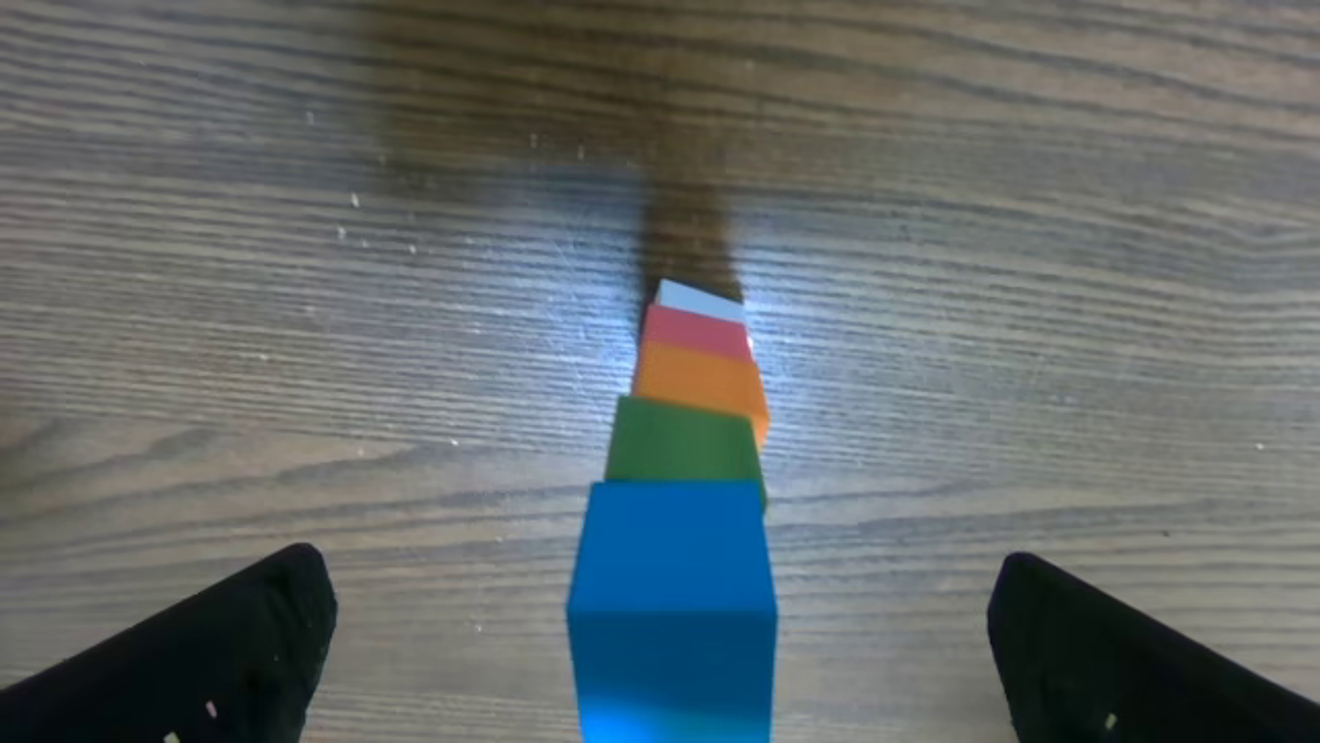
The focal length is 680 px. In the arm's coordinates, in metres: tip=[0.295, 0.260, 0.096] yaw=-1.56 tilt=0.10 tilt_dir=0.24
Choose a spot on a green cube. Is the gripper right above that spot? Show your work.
Green cube: at (675, 442)
Spot straight below the gripper: (658, 585)
Error right in the image: about 0.002 m
Error up in the image: about 0.010 m
Image right, in the arm's axes = (cos(yaw), sin(yaw)) = (cos(-1.56), sin(-1.56)) = (0.011, -1.000)
Image up, in the arm's axes = (-sin(yaw), cos(yaw)) = (1.000, 0.011)
Move = error right * image right + error up * image up = 0.002 * (0.011, -1.000) + 0.010 * (1.000, 0.011) = (0.010, -0.002) m
Goal = tip + move = (0.295, 0.260) + (0.010, -0.002) = (0.305, 0.258) m
Length of the move = sqrt(0.010^2 + (-0.002)^2) = 0.010 m
Lined up (within 0.02 m)? 0.010 < 0.02, so yes
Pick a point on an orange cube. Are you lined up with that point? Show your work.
Orange cube: at (689, 378)
Spot straight below the gripper: (658, 585)
Error right in the image: about 0.005 m
Error up in the image: about 0.013 m
Image right, in the arm's axes = (cos(yaw), sin(yaw)) = (cos(-1.56), sin(-1.56)) = (0.011, -1.000)
Image up, in the arm's axes = (-sin(yaw), cos(yaw)) = (1.000, 0.011)
Move = error right * image right + error up * image up = 0.005 * (0.011, -1.000) + 0.013 * (1.000, 0.011) = (0.013, -0.005) m
Goal = tip + move = (0.295, 0.260) + (0.013, -0.005) = (0.308, 0.255) m
Length of the move = sqrt(0.013^2 + (-0.005)^2) = 0.014 m
Lined up (within 0.02 m)? 0.014 < 0.02, so yes
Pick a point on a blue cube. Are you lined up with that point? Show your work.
Blue cube: at (648, 702)
Spot straight below the gripper: (658, 585)
Error right in the image: about 0.000 m
Error up in the image: about -0.007 m
Image right, in the arm's axes = (cos(yaw), sin(yaw)) = (cos(-1.56), sin(-1.56)) = (0.011, -1.000)
Image up, in the arm's axes = (-sin(yaw), cos(yaw)) = (1.000, 0.011)
Move = error right * image right + error up * image up = 0.000 * (0.011, -1.000) + (-0.007) * (1.000, 0.011) = (-0.007, 0.000) m
Goal = tip + move = (0.295, 0.260) + (-0.007, 0.000) = (0.288, 0.260) m
Length of the move = sqrt((-0.007)^2 + 0.000^2) = 0.007 m
Lined up (within 0.02 m)? 0.007 < 0.02, so yes
